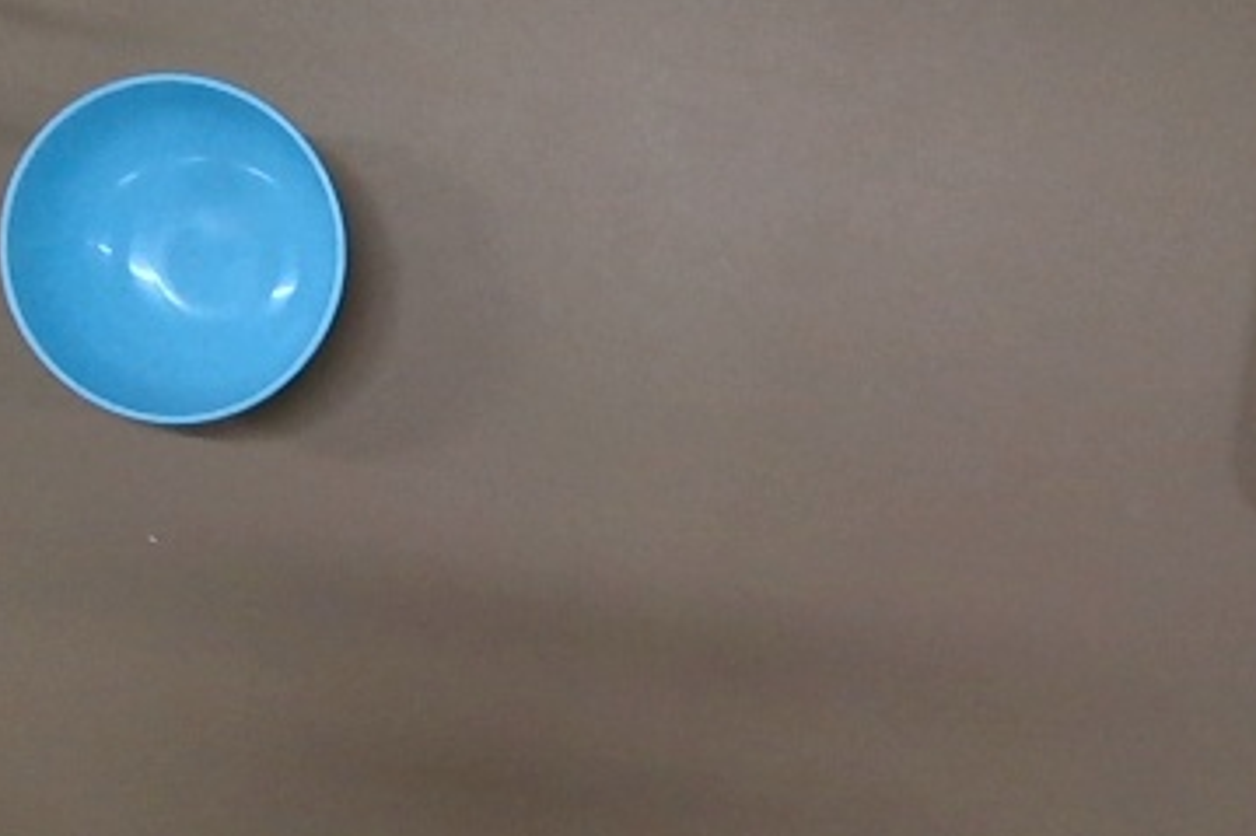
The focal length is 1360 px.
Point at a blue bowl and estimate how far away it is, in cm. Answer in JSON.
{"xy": [173, 236], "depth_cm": 55.4}
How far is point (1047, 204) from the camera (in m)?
0.570
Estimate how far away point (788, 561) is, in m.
0.578
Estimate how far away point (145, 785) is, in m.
0.584
